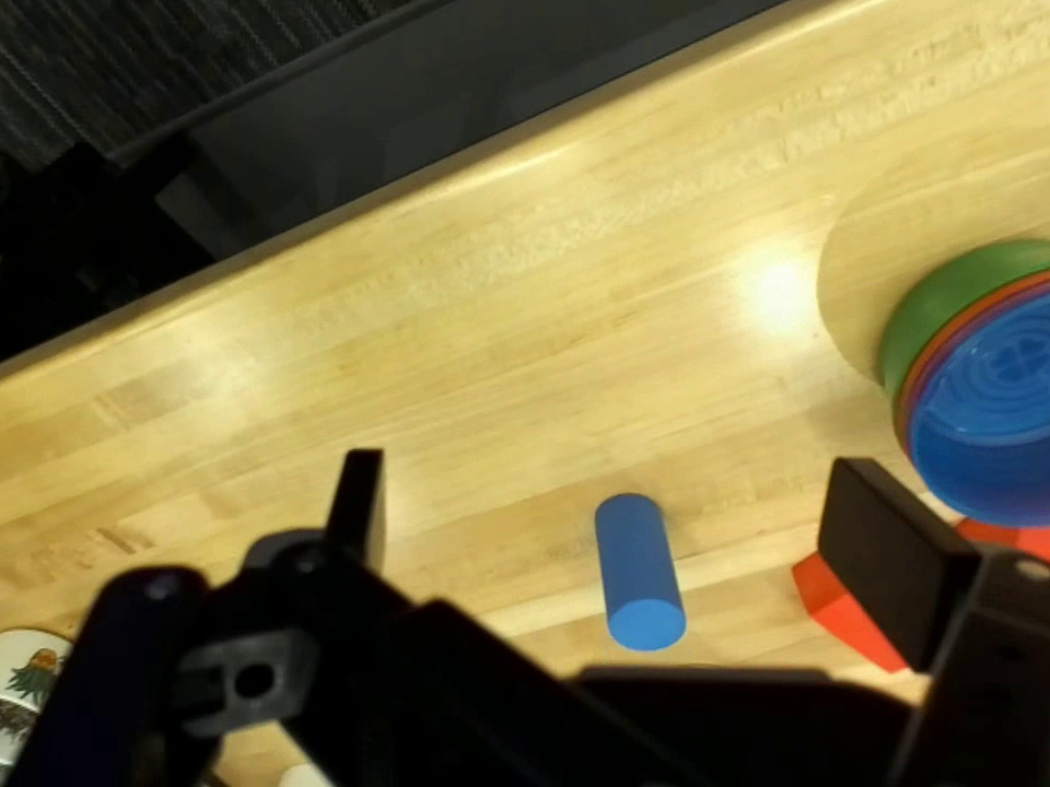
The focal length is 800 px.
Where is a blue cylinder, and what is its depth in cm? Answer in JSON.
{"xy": [646, 621], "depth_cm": 38.8}
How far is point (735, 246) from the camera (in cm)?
36.0
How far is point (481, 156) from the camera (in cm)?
35.2
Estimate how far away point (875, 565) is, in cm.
14.0
